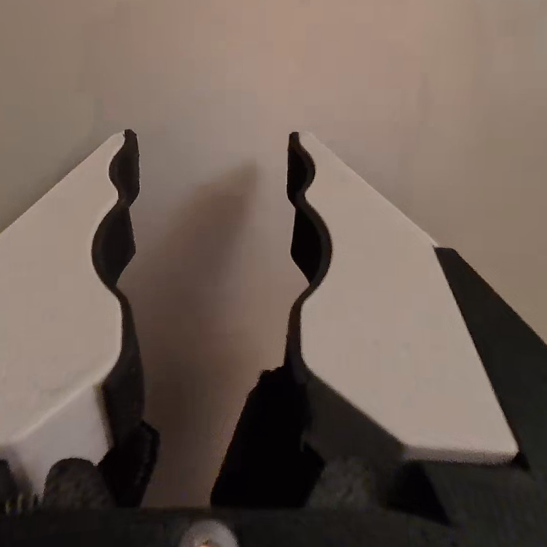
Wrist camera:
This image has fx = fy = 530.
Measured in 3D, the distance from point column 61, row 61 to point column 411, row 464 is 13.2 cm.
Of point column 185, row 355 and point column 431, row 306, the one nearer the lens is point column 431, row 306.
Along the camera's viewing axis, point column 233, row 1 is 15.8 cm out.
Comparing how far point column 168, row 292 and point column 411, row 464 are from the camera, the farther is point column 168, row 292.
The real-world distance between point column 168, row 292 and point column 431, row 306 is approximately 8.7 cm.
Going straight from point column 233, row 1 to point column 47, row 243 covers 11.1 cm.
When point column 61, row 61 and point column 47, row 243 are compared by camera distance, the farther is point column 61, row 61.
